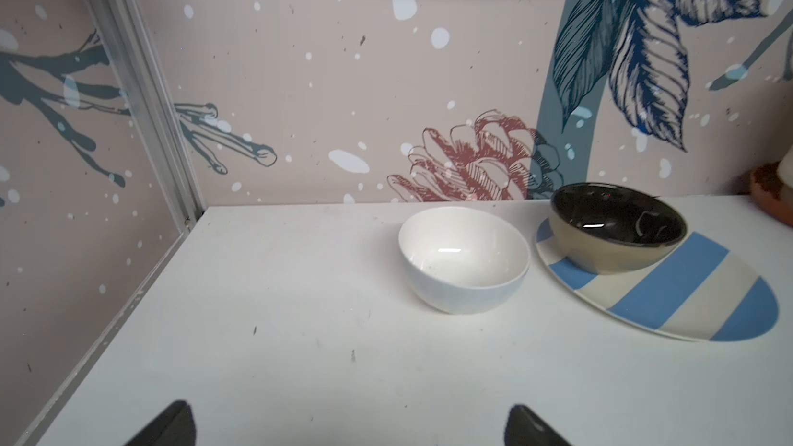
1. Which direction, left or right, aligns the end effector with the small glossy black bowl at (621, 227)?
right
2. How far left or right should I steer the arm to line up with the round blue-and-cream striped plate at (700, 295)? Round it. Spell it out.
right: thirty-four centimetres
3. Given the gripper's current pointing direction, how far ahead of the fingertips is the small glossy black bowl? Round it. Spell it out.
twenty-six centimetres
